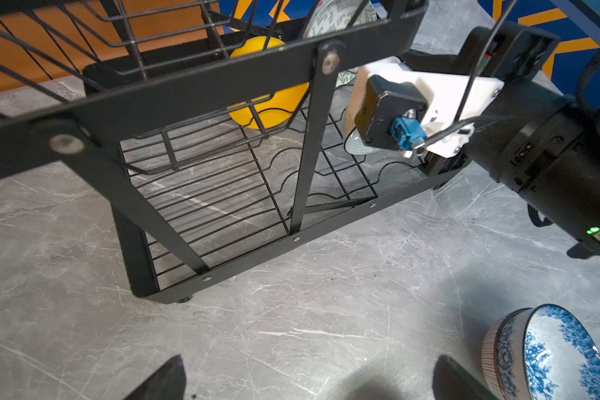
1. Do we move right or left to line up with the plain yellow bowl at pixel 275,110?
Left.
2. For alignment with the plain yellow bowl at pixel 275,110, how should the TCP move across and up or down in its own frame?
4.6 cm to the left, 5.8 cm up.
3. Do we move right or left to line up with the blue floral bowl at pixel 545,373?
Right.
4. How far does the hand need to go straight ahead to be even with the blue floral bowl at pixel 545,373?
11.8 cm.
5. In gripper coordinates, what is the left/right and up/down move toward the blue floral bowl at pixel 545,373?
25.9 cm to the right, 17.4 cm down.
